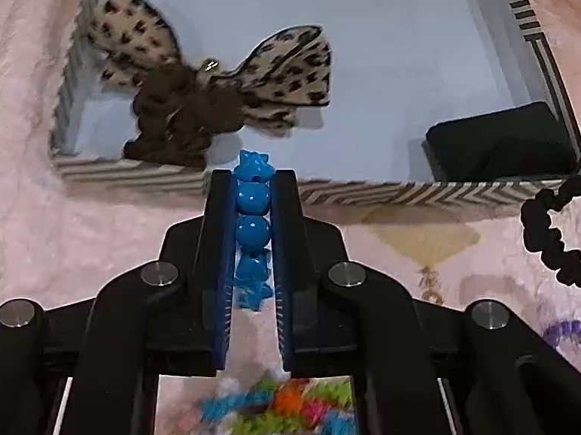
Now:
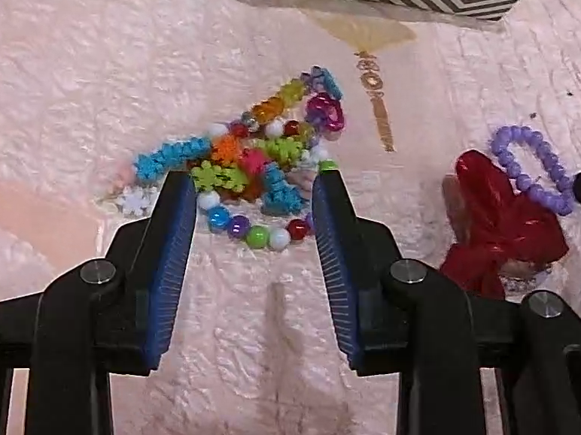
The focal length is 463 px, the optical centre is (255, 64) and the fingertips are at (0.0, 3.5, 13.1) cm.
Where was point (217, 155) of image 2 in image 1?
[279, 407]
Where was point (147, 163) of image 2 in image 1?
[211, 409]
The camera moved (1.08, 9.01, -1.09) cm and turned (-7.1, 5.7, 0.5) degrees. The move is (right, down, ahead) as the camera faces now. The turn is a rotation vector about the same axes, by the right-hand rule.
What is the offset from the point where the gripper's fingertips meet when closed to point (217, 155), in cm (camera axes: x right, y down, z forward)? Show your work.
In image 1: (279, 407)
Lens distortion: too large to triangulate
Estimated depth ≈ 18.7 cm
Right of the camera = (x - centre x) * depth / focal length = (217 - 255) * 18.7 / 463 = -1.5 cm
Down from the camera = (y - centre y) * depth / focal length = (155 - 64) * 18.7 / 463 = 3.7 cm
From the fingertips = (right, down, depth) - fingertips = (-1.5, 3.7, 18.7) - (0.0, 3.5, 13.1) = (-1.5, 0.2, 5.6) cm
Between the fingers? no
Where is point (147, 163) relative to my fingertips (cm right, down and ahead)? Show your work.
In image 1: (211, 409)
Lens distortion: too large to triangulate
Estimated depth ≈ 18.9 cm
Right of the camera ≈ -4.6 cm
Down from the camera ≈ 4.2 cm
From the fingertips = (right, down, depth) - fingertips = (-4.6, 4.2, 18.9) - (0.0, 3.5, 13.1) = (-4.6, 0.7, 5.8) cm
Between the fingers? no
